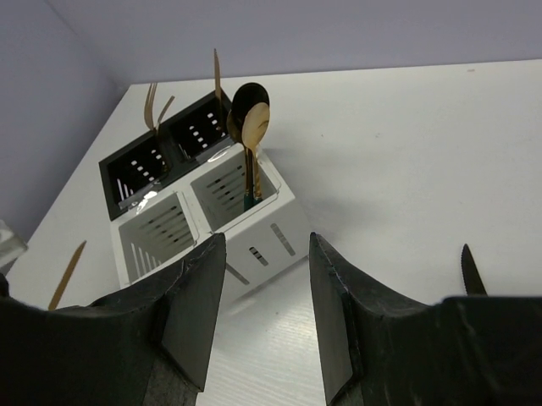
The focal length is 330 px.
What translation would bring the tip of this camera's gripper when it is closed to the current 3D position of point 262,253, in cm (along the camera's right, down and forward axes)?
(-1.1, 3.6, 19.8)

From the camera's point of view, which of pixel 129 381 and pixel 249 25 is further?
pixel 249 25

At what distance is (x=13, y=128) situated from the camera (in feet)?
1.992

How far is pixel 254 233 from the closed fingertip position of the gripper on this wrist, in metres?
0.168

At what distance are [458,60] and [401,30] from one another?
9.8cm

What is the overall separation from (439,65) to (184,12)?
1.413 feet

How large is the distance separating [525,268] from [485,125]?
0.194m

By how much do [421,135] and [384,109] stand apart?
0.241 feet

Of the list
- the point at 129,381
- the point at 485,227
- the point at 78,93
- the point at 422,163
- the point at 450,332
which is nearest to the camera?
the point at 450,332

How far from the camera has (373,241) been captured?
1.303ft

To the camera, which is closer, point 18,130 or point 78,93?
point 18,130

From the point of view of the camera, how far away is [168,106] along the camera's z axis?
0.657 metres

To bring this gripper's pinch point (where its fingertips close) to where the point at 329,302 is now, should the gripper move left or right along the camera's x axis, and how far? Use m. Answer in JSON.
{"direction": "right", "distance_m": 0.019}

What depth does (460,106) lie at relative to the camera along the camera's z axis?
0.457 metres

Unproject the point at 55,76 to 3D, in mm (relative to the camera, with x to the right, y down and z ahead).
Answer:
(-452, -254, 668)

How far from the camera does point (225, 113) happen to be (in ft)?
1.363

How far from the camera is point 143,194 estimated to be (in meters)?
0.368

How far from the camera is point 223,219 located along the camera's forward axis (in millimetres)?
412

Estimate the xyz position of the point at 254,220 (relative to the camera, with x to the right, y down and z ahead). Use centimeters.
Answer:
(-2.2, 1.8, 30.6)

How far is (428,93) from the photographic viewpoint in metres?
0.486

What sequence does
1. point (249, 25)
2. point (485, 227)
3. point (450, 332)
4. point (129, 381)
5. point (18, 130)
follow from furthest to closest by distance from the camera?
point (18, 130), point (249, 25), point (485, 227), point (129, 381), point (450, 332)

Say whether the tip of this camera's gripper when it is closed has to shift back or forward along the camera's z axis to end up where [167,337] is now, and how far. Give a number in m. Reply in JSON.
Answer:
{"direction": "back", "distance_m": 0.075}

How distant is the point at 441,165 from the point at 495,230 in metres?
0.103

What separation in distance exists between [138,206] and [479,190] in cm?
39.1

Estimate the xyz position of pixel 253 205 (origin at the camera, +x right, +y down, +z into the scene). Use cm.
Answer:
(-2.7, 0.4, 37.4)

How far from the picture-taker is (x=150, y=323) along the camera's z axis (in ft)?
0.215

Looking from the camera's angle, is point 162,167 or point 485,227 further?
point 162,167
